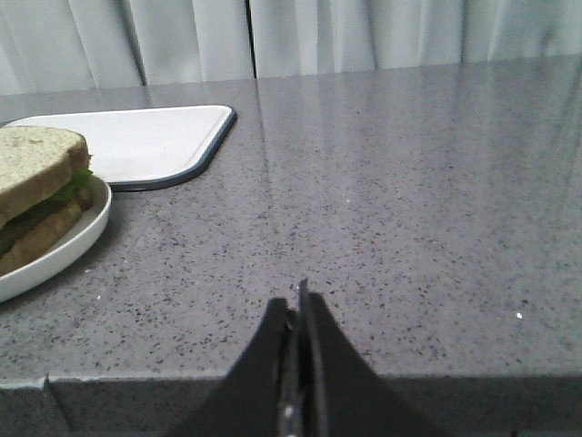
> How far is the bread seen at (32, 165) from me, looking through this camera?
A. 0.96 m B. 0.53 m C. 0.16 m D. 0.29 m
D
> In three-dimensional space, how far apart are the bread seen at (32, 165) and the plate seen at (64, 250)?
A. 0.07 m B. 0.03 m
A
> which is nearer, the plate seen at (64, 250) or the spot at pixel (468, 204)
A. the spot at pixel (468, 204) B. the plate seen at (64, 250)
B
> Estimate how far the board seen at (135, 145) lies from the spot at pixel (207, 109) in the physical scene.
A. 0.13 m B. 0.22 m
A
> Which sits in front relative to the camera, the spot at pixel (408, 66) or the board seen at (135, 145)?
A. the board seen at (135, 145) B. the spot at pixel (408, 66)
A
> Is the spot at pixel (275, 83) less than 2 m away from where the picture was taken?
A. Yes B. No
A
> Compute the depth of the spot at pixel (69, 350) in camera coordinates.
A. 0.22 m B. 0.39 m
A
